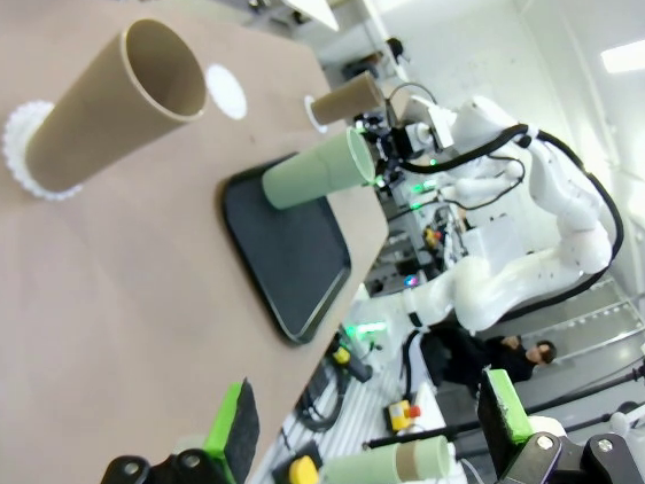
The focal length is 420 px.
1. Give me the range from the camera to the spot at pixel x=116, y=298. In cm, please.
about 34.7 cm
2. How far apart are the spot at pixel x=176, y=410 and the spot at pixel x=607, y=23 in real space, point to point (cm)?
about 392.8 cm
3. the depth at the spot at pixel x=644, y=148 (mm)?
about 2892 mm
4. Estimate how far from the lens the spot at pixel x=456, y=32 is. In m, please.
about 4.182 m
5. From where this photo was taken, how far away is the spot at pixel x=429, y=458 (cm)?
about 70.2 cm
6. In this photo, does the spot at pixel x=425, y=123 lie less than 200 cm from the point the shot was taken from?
yes
